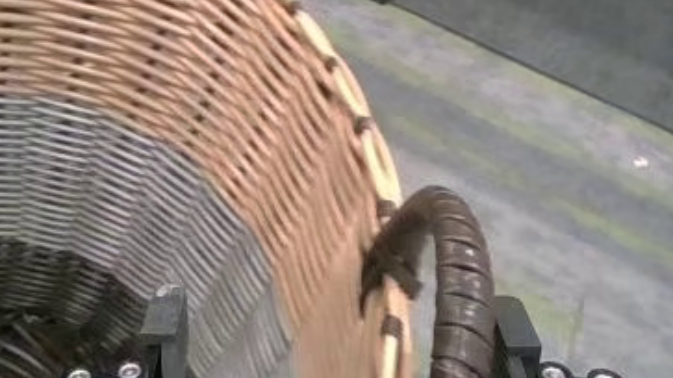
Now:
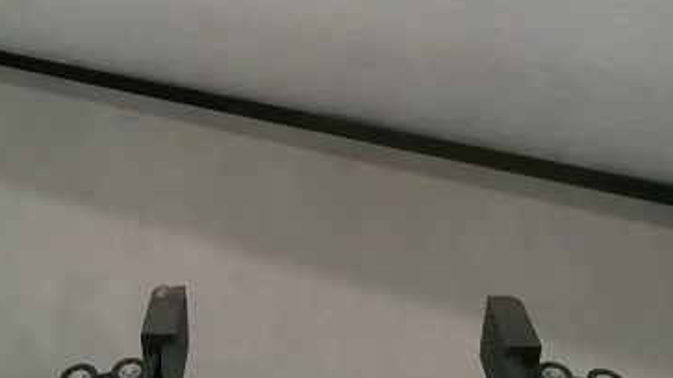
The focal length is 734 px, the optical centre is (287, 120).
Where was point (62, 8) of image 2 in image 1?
out of view
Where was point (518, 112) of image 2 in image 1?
out of view
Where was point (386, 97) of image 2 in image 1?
out of view
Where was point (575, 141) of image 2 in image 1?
out of view
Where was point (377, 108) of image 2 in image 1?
out of view
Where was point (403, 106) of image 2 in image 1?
out of view
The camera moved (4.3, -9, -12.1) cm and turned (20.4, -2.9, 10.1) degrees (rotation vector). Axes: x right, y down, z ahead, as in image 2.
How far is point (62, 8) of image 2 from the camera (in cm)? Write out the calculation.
Match in image 1: out of view, so can't triangulate
Estimated depth ≈ 50.6 cm
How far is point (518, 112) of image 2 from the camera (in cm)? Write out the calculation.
Match in image 1: out of view, so can't triangulate
Estimated depth ≈ 36.8 cm
